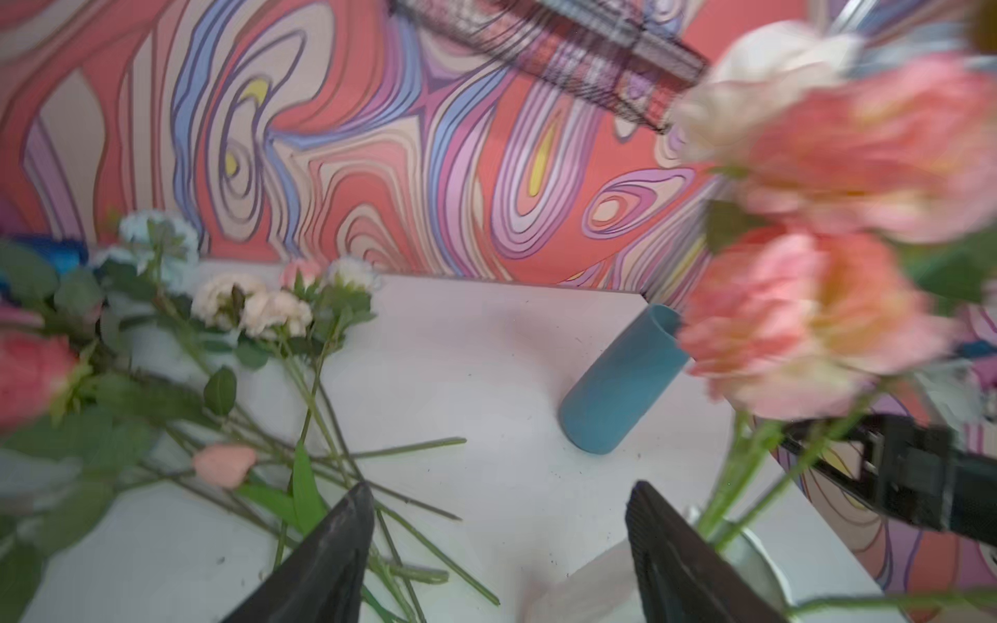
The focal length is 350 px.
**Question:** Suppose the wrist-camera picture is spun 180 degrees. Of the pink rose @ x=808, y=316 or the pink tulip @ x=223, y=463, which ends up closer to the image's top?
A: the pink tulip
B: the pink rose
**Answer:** A

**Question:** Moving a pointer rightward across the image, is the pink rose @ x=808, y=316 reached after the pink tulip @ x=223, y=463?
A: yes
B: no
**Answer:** A

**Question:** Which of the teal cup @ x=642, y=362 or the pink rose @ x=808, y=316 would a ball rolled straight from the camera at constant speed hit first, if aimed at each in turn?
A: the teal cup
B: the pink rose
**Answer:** B

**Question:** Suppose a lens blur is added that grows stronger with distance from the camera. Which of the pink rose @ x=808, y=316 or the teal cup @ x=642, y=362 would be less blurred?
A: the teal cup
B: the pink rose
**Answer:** B

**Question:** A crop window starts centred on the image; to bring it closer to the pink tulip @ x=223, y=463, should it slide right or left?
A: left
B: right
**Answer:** A

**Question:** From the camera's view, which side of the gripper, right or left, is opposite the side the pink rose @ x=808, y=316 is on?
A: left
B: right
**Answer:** A

